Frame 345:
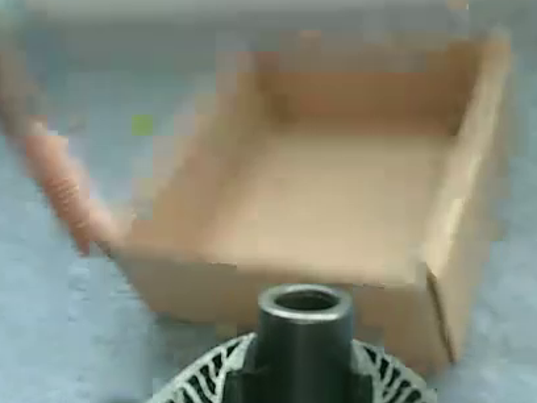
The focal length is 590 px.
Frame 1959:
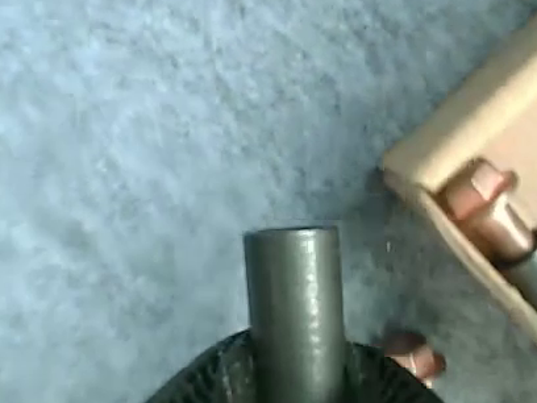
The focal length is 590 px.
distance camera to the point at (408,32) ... 14 cm.
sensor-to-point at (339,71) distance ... 15 cm.
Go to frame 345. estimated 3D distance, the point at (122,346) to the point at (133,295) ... 3 cm.
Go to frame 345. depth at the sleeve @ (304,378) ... 11 cm.
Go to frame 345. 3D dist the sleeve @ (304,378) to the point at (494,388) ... 12 cm.
